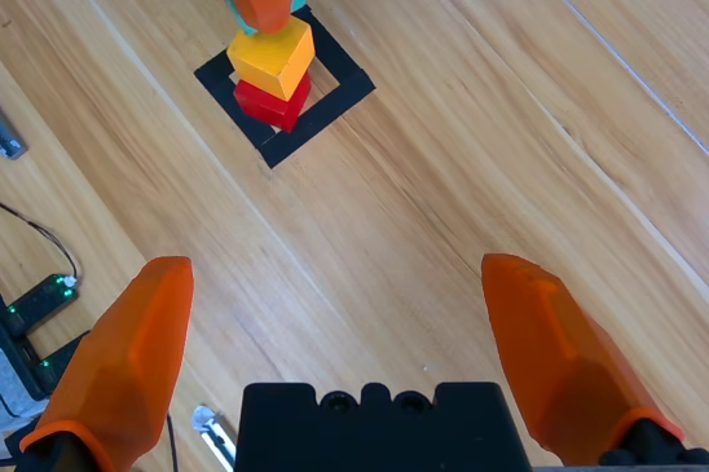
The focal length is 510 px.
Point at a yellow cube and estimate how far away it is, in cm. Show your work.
Location: (268, 60)
Opposite edges: (239, 32), (306, 68)
Size in the image = √((306 - 239)² + (68 - 32)²) = 76 px
True size ≈ 5.0 cm
Depth = focal length × true size / size in the image = 510 × 5.0 / 76 = 33.6 cm
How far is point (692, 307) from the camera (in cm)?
35.7
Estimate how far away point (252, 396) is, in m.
0.085
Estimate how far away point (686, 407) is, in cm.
35.2
